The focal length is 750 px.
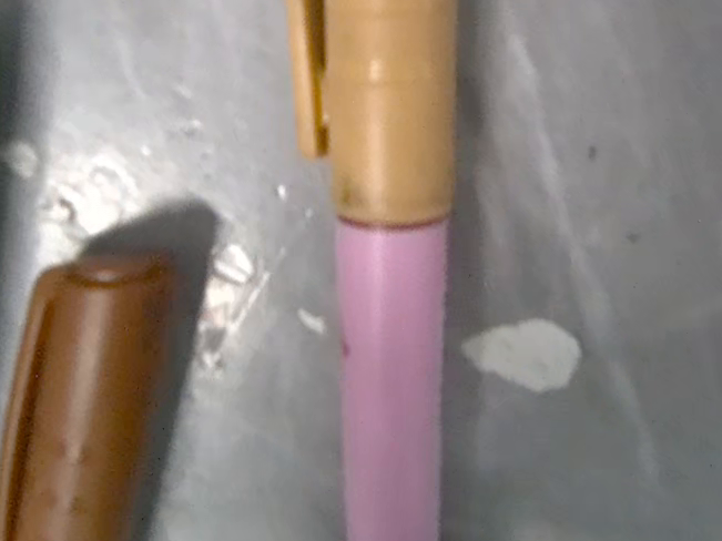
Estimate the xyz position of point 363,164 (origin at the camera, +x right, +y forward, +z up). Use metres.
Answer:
(0.001, 0.071, 0.010)

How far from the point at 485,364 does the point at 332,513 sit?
0.027m

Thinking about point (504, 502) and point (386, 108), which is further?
point (504, 502)

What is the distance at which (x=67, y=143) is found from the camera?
8.6cm

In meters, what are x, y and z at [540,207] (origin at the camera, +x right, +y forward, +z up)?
(0.021, 0.084, 0.007)

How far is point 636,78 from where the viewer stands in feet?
0.258

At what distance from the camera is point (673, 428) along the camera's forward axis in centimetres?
9.1

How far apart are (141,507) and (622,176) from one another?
71mm

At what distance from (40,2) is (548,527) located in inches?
3.31

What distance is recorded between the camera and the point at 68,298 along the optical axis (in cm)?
8.0

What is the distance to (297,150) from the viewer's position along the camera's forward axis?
0.276ft

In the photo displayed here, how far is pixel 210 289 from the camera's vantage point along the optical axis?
0.297 feet

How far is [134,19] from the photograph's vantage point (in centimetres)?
8.1

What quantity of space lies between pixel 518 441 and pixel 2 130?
0.230 ft

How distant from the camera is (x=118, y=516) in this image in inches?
3.57

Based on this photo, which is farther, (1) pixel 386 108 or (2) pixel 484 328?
(2) pixel 484 328
